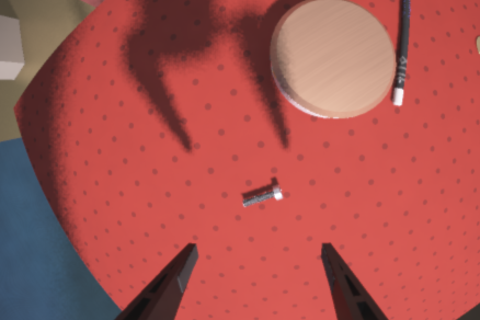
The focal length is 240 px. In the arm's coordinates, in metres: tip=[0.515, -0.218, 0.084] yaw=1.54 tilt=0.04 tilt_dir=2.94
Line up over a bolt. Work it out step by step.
Bolt: at (264, 196)
Where the gripper would land: (263, 204)
Error right in the image ≈ 0.002 m
Error up in the image ≈ 0.009 m
Image right, in the arm's axes = (cos(yaw), sin(yaw)) = (cos(1.54), sin(1.54)) = (0.031, 1.000)
Image up, in the arm's axes = (-sin(yaw), cos(yaw)) = (-1.000, 0.031)
Move = error right × image right + error up × image up = 0.002 × (0.031, 1.000) + 0.009 × (-1.000, 0.031) = (-0.009, 0.002) m
Goal = tip + move = (0.515, -0.218) + (-0.009, 0.002) = (0.506, -0.216) m
Distance to move = √((-0.009)² + 0.002²) = 0.009 m
Lined up to begin with (within 0.02 m)? 0.009 < 0.02, so yes
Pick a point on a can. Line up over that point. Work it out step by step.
Can: at (332, 58)
Where the gripper would land: (263, 204)
Error right in the image ≈ 0.046 m
Error up in the image ≈ 0.106 m
Image right, in the arm's axes = (cos(yaw), sin(yaw)) = (cos(1.54), sin(1.54)) = (0.031, 1.000)
Image up, in the arm's axes = (-sin(yaw), cos(yaw)) = (-1.000, 0.031)
Move = error right × image right + error up × image up = 0.046 × (0.031, 1.000) + 0.106 × (-1.000, 0.031) = (-0.105, 0.049) m
Goal = tip + move = (0.515, -0.218) + (-0.105, 0.049) = (0.410, -0.169) m
Distance to move = √((-0.105)² + 0.049²) = 0.116 m
Lined up to begin with (within 0.02 m)? 0.116 ≥ 0.02, so no
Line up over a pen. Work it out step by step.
Pen: at (403, 40)
Where the gripper would land: (263, 204)
Error right in the image ≈ 0.115 m
Error up in the image ≈ 0.137 m
Image right, in the arm's axes = (cos(yaw), sin(yaw)) = (cos(1.54), sin(1.54)) = (0.031, 1.000)
Image up, in the arm's axes = (-sin(yaw), cos(yaw)) = (-1.000, 0.031)
Move = error right × image right + error up × image up = 0.115 × (0.031, 1.000) + 0.137 × (-1.000, 0.031) = (-0.133, 0.119) m
Goal = tip + move = (0.515, -0.218) + (-0.133, 0.119) = (0.382, -0.099) m
Distance to move = √((-0.133)² + 0.119²) = 0.178 m
Lined up to begin with (within 0.02 m)? 0.178 ≥ 0.02, so no
